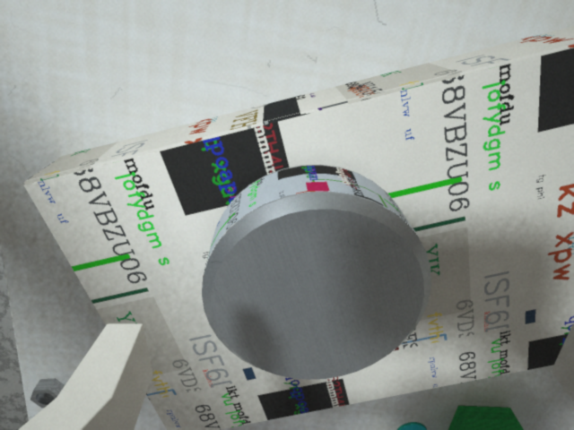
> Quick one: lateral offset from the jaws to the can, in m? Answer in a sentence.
My estimate is 0.005 m left.
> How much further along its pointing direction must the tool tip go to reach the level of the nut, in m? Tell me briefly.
0.103 m in the pointing direction.
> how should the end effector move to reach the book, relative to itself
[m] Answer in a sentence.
The move is 0.028 m right, 0.025 m up and 0.085 m forward.
